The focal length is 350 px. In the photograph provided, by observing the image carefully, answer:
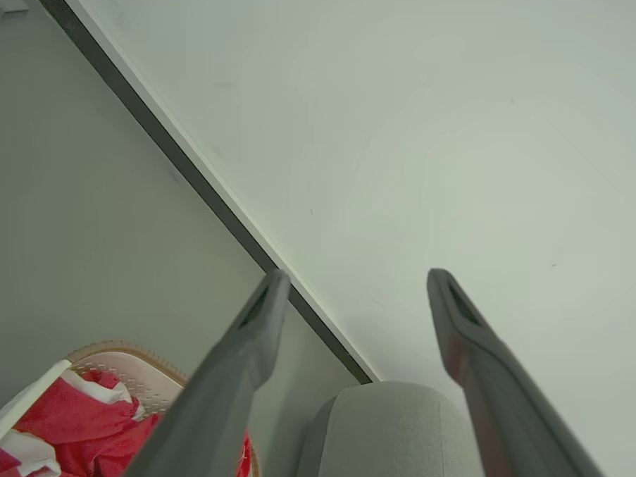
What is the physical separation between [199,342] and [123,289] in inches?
6.32

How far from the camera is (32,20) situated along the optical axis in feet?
1.929

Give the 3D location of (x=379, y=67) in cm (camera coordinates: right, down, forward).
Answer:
(10.0, -27.5, 55.5)

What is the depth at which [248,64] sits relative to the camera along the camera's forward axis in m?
0.600

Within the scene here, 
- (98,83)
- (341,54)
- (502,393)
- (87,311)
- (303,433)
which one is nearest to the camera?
(502,393)

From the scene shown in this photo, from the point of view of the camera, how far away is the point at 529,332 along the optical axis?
78.6 centimetres

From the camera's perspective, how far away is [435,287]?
0.309ft

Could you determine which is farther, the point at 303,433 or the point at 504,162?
the point at 303,433

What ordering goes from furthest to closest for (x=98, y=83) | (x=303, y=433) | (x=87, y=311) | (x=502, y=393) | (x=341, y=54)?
(x=303, y=433)
(x=98, y=83)
(x=341, y=54)
(x=87, y=311)
(x=502, y=393)

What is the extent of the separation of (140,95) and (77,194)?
227mm

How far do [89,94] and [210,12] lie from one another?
26.0 cm

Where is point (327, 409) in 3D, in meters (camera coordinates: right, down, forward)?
(0.021, 0.363, 0.714)

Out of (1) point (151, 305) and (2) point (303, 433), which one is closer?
(1) point (151, 305)

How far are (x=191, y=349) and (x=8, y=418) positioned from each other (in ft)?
1.192

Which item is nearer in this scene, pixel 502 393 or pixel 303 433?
pixel 502 393

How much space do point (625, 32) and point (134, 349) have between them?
76.7 cm

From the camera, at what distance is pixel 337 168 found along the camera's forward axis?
667 mm

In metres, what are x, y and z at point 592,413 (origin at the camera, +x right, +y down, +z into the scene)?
(0.808, 0.516, 0.900)

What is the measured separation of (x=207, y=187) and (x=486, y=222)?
0.578 meters

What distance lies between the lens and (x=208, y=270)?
714 millimetres

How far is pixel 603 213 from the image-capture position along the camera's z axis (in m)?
0.594

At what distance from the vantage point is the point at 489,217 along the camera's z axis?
652 mm

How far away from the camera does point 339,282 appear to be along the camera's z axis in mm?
827
